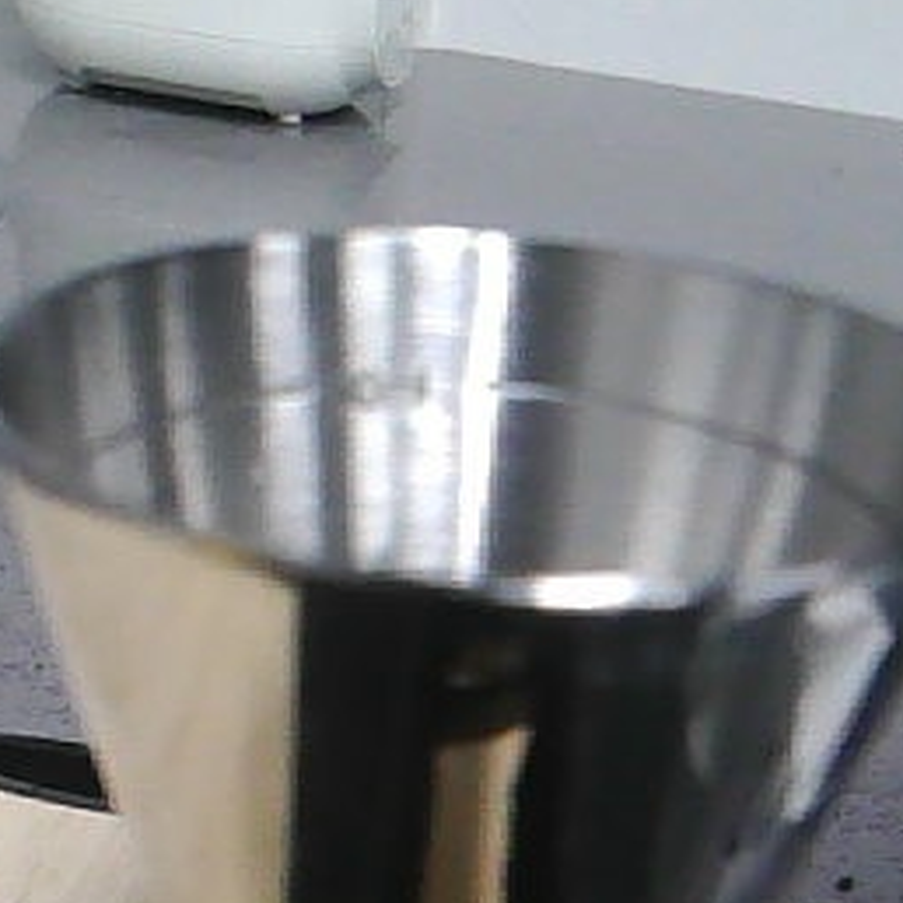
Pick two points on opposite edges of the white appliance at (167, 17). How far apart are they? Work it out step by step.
Real size ≈ 21.5 cm
Endpoints: (22, 17), (414, 17)
Size in pixels = 414 - 22 = 392 px
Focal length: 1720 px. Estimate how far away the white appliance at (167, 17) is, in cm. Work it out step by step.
Distance = focal length * real size / size in pixels = 1720 * 21.5 / 392 = 94.3 cm
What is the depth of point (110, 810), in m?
0.34
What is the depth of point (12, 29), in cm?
109.3
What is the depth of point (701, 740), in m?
0.07
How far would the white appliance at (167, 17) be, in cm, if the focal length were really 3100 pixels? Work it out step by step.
Distance = focal length * real size / size in pixels = 3100 * 21.5 / 392 = 170.0 cm
